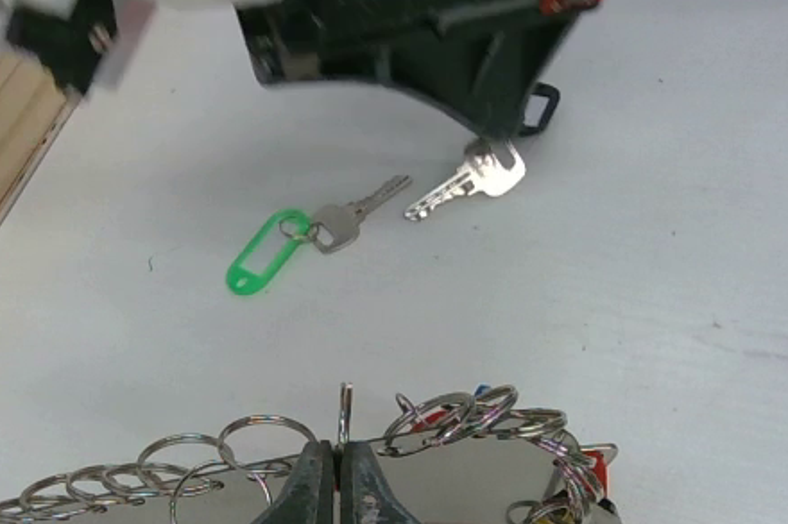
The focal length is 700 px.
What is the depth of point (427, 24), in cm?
18.1
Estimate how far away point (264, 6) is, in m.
0.17
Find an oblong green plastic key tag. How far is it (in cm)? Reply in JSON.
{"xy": [276, 240], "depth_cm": 31.4}
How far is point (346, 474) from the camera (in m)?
0.12
